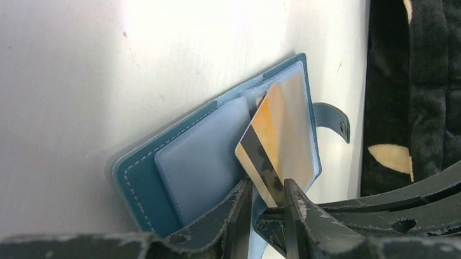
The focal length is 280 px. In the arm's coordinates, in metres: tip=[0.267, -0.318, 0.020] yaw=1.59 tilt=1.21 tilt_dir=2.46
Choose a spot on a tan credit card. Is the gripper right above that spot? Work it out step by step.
Tan credit card: at (272, 149)
Where the gripper would land: (266, 184)
Offset right in the picture ~ 0.017 m
Offset up in the picture ~ 0.018 m
Picture right, in the arm's axes = (cos(yaw), sin(yaw)) = (cos(1.59), sin(1.59)) = (-0.019, 1.000)
Picture up, in the arm's axes = (-sin(yaw), cos(yaw)) = (-1.000, -0.019)
Move = offset right * picture right + offset up * picture up = 0.017 * (-0.019, 1.000) + 0.018 * (-1.000, -0.019) = (-0.018, 0.017) m
New position = tip + move = (0.267, -0.318) + (-0.018, 0.017) = (0.249, -0.301) m
Distance to move = sqrt((-0.018)**2 + 0.017**2) = 0.025 m
Lined up (within 0.02 m)? 0.025 >= 0.02, so no
